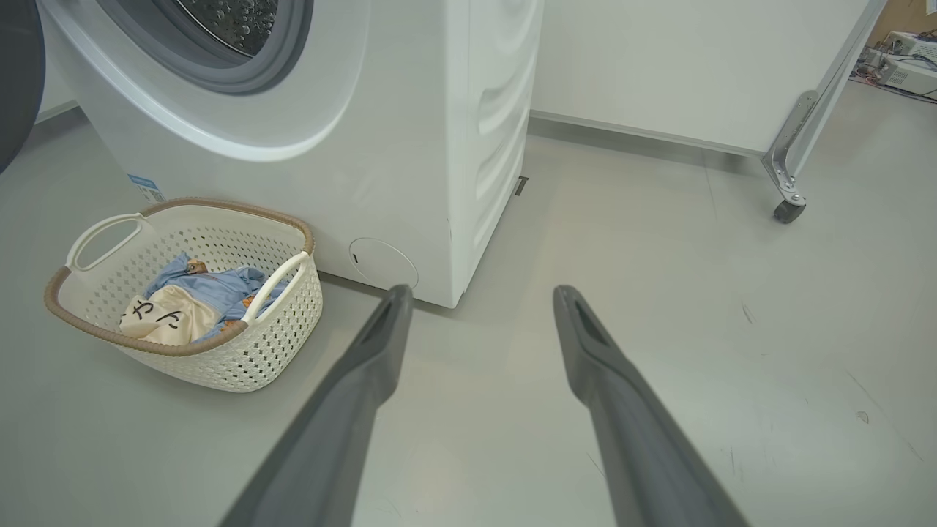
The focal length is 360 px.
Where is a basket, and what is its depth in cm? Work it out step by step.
Location: (232, 235)
Edges: (160, 370), (216, 201)
Apparent size = sqrt((216 - 160)**2 + (370 - 201)**2) = 178 px
Actual size ~ 25.4 cm
Depth = focal length * actual size / apparent size = 360 * 25.4 / 178 = 51.4 cm
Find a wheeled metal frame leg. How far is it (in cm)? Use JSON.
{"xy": [792, 206], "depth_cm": 76.1}
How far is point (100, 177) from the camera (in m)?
0.841
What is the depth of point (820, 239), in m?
0.750
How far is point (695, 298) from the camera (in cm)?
62.5
